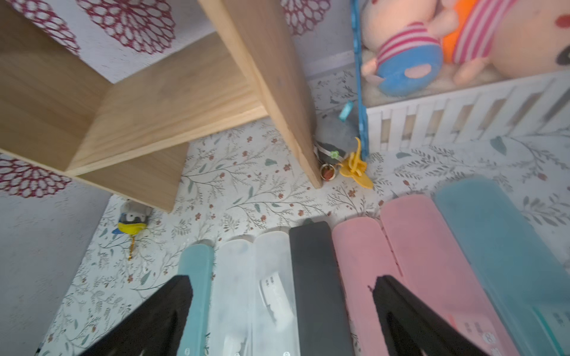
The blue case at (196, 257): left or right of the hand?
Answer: From what I can see, left.
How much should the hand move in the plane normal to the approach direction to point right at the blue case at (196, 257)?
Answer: Go 17.5 cm left and 23.2 cm down.
